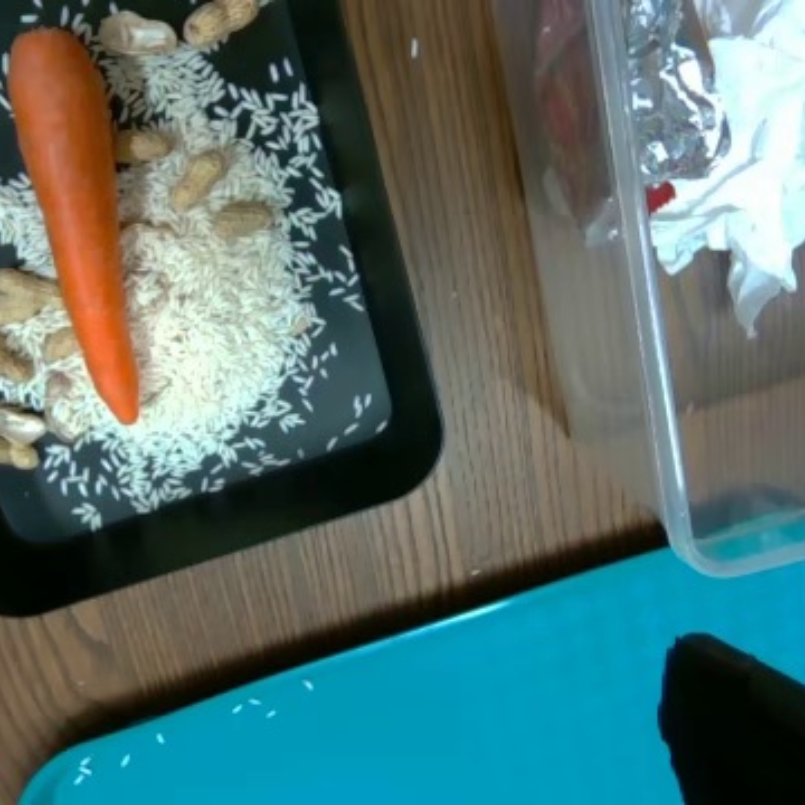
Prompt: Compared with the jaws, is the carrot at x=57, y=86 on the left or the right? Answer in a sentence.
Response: To reach the carrot at x=57, y=86, the hand has to go left.

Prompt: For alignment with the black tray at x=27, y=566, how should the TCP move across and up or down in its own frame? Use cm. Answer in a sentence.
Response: To center the black tray at x=27, y=566 on the tool axis, the gripper moves 11.7 cm left and 11.4 cm down.

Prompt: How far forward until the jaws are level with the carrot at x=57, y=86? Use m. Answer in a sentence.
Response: Counting only the direction the gripper points, the carrot at x=57, y=86 is ahead of the jaw tips by 0.178 m.

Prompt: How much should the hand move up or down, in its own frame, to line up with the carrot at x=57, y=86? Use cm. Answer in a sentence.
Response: The up/down move of the end effector in its own frame that lines it up with the carrot at x=57, y=86 is 6.2 cm up.

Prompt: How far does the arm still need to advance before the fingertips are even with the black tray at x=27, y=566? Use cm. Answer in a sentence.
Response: Ignoring sideways offset, the black tray at x=27, y=566 is ahead of the fingertips along the gripper's pointing direction by 16.1 cm.

